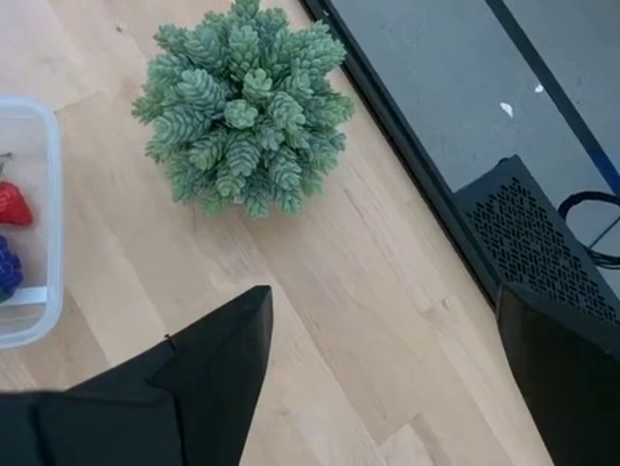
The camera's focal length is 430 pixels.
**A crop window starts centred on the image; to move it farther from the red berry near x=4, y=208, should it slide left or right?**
right

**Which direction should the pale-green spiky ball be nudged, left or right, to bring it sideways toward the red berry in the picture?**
left

